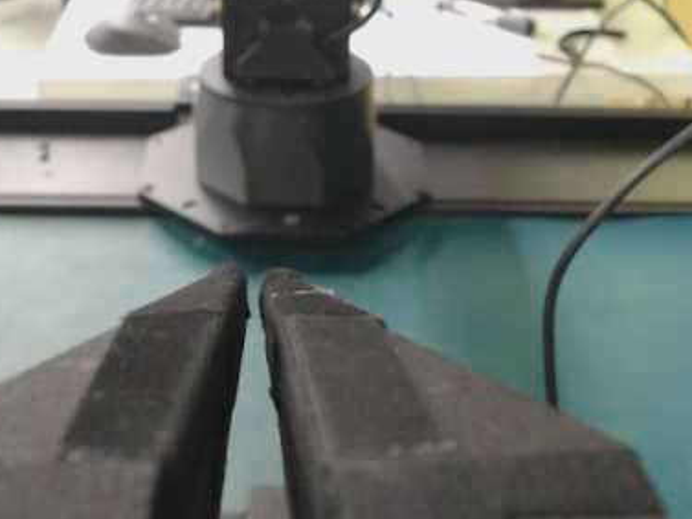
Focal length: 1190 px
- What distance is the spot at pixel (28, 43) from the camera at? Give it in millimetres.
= 2895
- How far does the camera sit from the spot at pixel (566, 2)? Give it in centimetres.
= 137.8
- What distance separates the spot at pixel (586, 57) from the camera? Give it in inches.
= 48.6
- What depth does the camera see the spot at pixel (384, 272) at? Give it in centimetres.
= 77.4
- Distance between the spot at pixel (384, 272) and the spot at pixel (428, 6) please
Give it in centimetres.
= 64.1
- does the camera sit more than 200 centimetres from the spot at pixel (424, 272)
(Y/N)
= N.
